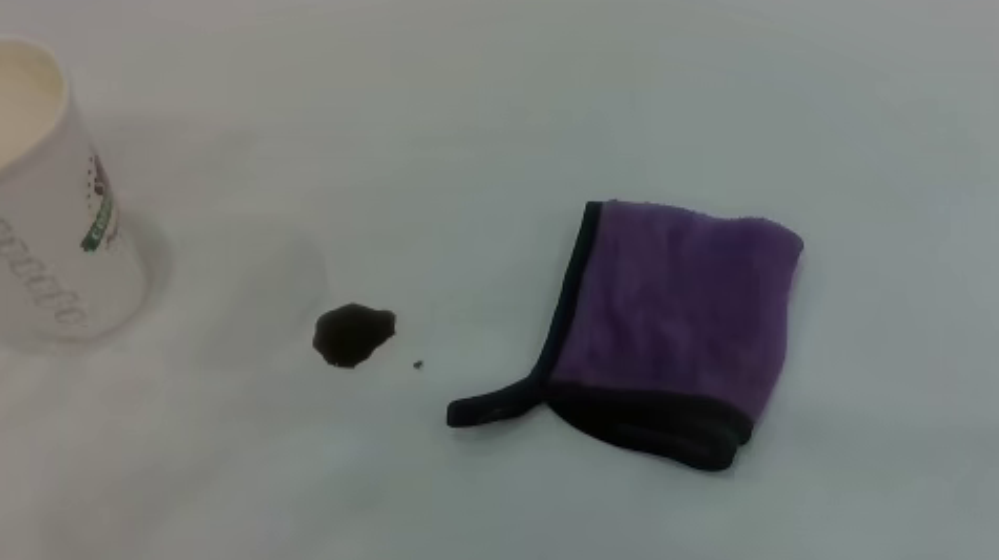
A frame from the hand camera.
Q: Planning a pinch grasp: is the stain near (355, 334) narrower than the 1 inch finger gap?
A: No.
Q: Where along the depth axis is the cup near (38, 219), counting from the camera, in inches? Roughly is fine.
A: Approx. 22 inches.
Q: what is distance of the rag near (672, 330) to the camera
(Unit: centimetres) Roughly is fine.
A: Approx. 58 centimetres.
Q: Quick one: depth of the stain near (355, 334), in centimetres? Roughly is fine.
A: Approx. 61 centimetres.
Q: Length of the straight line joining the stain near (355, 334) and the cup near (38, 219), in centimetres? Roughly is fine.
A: Approx. 14 centimetres.
